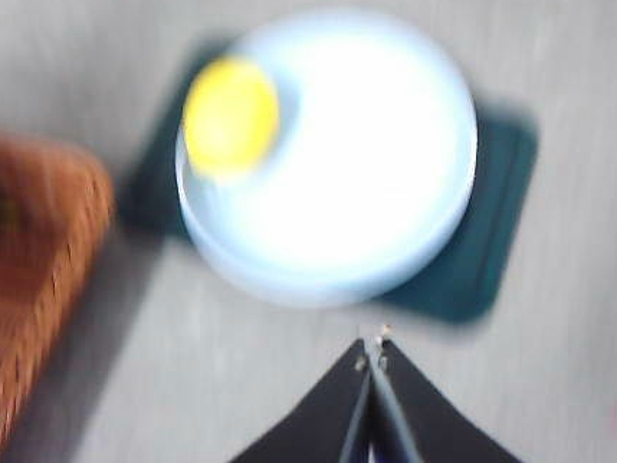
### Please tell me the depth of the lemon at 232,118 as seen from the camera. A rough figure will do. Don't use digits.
Four hundred sixteen millimetres.

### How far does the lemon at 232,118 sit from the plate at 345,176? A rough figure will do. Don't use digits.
Eighty-four millimetres.

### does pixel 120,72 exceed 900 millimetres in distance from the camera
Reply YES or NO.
NO.

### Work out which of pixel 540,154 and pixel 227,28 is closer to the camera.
Pixel 540,154.

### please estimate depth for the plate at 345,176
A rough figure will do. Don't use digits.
Four hundred forty-one millimetres.

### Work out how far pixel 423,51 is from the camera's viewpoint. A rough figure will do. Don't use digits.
Four hundred forty-three millimetres.

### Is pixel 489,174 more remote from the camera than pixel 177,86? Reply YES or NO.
NO.

